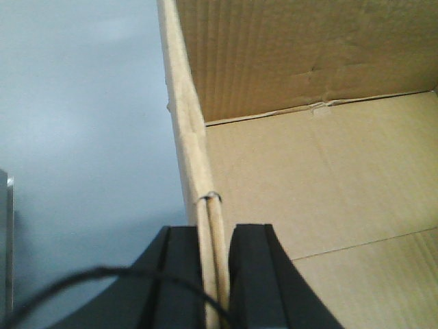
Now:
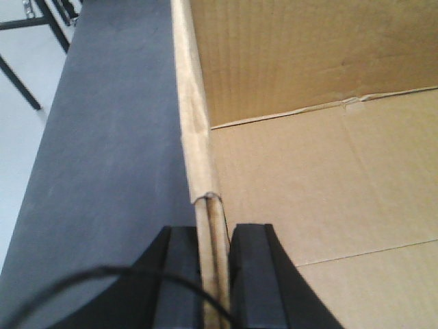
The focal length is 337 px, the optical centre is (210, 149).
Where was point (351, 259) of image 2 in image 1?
[321, 256]
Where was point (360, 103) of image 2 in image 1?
[326, 107]
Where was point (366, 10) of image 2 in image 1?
[338, 19]
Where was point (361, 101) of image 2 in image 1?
[327, 105]
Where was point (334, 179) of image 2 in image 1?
[304, 180]
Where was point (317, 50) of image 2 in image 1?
[291, 55]
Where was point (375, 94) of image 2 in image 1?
[340, 99]
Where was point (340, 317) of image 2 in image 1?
hidden
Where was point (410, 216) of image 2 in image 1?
[373, 214]
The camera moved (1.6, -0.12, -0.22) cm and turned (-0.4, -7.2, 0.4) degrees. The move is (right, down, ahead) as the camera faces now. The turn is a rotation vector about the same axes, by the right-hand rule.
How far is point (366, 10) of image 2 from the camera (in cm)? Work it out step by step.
Same point in image 1: (338, 19)
Lens distortion: small
With the camera's turn undone = (338, 19) rotated by (0.4, 7.2, -0.4) degrees = (389, 7)
Parallax in x = 389 - 366 = 23 px
Pixels from centre = 389 - 210 = 179 px
Depth = (focal length * move right - pixels from centre * move ahead) / parallax = (337 * 1.6 - 179 * (-0.22)) / 23 = (539.2 - (-39.38)) / 23 = 578.58 / 23 = 25.2 cm
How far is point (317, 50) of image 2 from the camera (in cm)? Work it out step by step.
Same point in image 1: (291, 55)
Lens distortion: small
With the camera's turn undone = (291, 55) rotated by (0.4, 7.2, -0.4) degrees = (337, 48)
Parallax in x = 337 - 317 = 20 px
Pixels from centre = 337 - 210 = 127 px
Depth = (focal length * move right - pixels from centre * move ahead) / parallax = (337 * 1.6 - 127 * (-0.22)) / 20 = (539.2 - (-27.94)) / 20 = 567.14 / 20 = 28.4 cm
